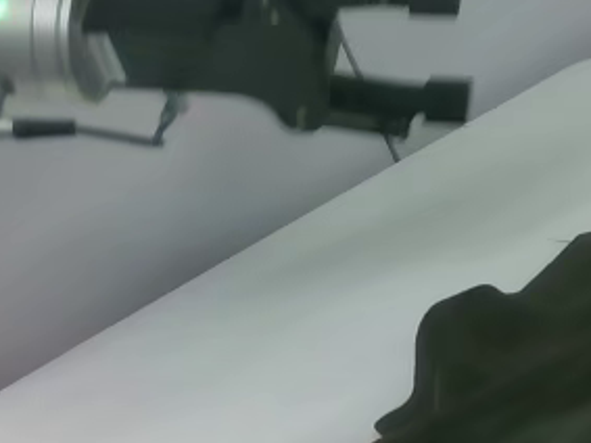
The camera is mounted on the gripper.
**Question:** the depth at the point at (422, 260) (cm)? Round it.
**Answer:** Approximately 71 centimetres

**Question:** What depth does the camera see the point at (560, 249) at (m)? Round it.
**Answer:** Approximately 0.64 metres

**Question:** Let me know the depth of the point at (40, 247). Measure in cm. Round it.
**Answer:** Approximately 86 centimetres

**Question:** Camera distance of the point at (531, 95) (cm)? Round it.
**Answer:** Approximately 87 centimetres

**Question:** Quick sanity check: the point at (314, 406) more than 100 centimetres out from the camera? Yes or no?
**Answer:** No

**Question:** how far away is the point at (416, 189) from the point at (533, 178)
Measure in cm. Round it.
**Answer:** Approximately 10 centimetres

